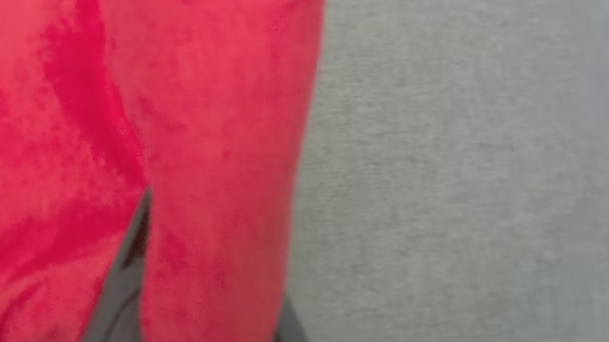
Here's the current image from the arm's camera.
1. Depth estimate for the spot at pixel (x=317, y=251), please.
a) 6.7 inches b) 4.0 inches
a
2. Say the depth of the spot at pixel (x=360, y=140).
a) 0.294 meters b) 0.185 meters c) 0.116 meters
b
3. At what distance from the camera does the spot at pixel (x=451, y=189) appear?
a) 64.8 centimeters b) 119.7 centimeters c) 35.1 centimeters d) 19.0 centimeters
d
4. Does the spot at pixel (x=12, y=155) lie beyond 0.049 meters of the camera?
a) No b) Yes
b
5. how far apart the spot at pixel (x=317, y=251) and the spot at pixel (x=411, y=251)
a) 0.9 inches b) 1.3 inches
b
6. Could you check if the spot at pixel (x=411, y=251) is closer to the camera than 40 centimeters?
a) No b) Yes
b
